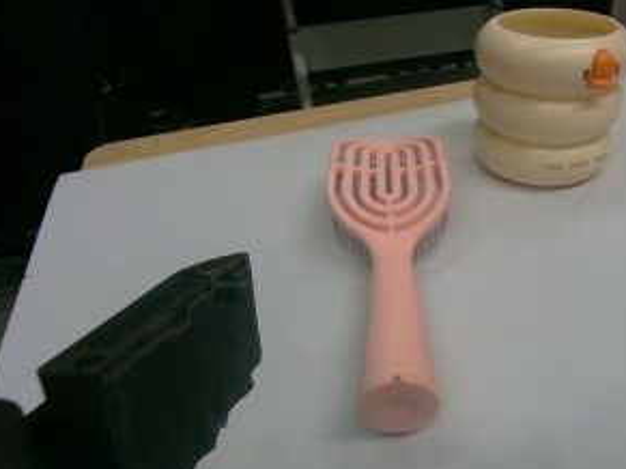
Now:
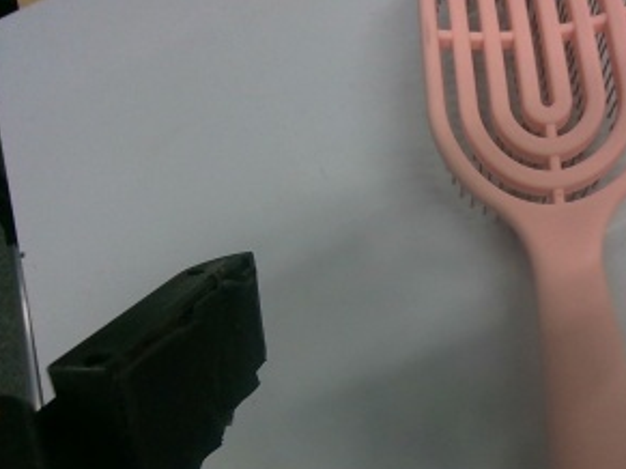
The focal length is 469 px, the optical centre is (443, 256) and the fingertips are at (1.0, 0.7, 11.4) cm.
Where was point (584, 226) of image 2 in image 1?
[402, 241]
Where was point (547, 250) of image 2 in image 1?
[381, 250]
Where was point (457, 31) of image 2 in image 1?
[347, 164]
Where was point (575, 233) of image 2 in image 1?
[397, 244]
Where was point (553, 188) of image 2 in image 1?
[388, 225]
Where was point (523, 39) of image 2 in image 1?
[380, 171]
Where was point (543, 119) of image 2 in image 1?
[385, 198]
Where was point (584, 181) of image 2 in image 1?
[404, 223]
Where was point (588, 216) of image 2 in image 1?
[405, 237]
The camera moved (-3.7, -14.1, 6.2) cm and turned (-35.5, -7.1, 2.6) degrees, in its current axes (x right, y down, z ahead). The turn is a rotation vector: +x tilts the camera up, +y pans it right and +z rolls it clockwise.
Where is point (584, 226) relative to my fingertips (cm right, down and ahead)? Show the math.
In image 1: (402, 241)
Lens distortion: small
Corrected for the turn = (402, 241) rotated by (35.5, 7.1, -2.6) degrees = (451, -100)
Shift in y = -100 - 226 = -326 px
Pixels from centre = -100 - 256 = -356 px
Depth = (focal length × move down - pixels from centre × move ahead) / shift = (469 × (-14.1) - (-356) × 6.2) / (-326) = (-6612.9 - (-2207.2)) / (-326) = -4405.7 / (-326) = 13.5 cm
Right of the camera = (x - centre x) × depth / focal length = (584 - 443) × 13.5 / 469 = 4.1 cm
Down from the camera = (y - centre y) × depth / focal length = (226 - 256) × 13.5 / 469 = -0.9 cm
Offset = (right, down, depth) - fingertips = (4.1, -0.9, 13.5) - (1.0, 0.7, 11.4) = (3.1, -1.6, 2.1) cm
Between the fingers? no
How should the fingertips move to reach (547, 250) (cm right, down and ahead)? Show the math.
In image 1: (381, 250)
Lens distortion: small
Corrected for the turn = (381, 250) rotated by (35.5, 7.1, -2.6) degrees = (426, -84)
Shift in y = -84 - 250 = -334 px
Pixels from centre = -84 - 256 = -340 px
Depth = (focal length × move down - pixels from centre × move ahead) / shift = (469 × (-14.1) - (-340) × 6.2) / (-334) = (-6612.9 - (-2108)) / (-334) = -4504.9 / (-334) = 13.5 cm
Right of the camera = (x - centre x) × depth / focal length = (547 - 443) × 13.5 / 469 = 3.0 cm
Down from the camera = (y - centre y) × depth / focal length = (250 - 256) × 13.5 / 469 = -0.2 cm
Offset = (right, down, depth) - fingertips = (3.0, -0.2, 13.5) - (1.0, 0.7, 11.4) = (2.0, -0.9, 2.1) cm
Between the fingers? no
